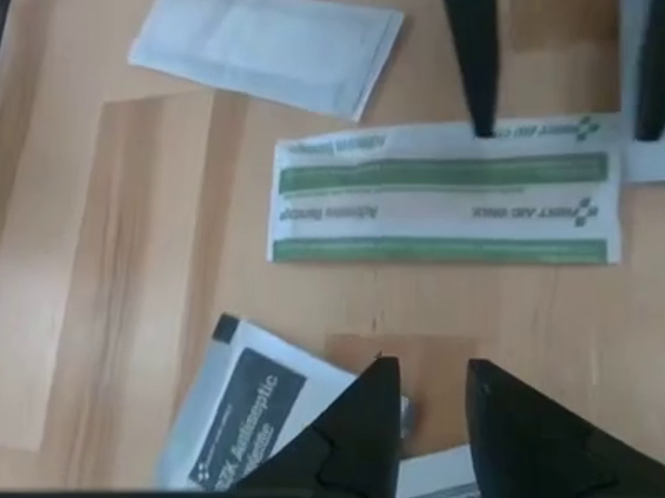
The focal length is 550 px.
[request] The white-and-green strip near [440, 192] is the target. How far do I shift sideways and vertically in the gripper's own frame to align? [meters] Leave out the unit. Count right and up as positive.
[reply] [0.003, 0.030]
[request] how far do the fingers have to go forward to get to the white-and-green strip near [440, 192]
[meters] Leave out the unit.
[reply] 0.039
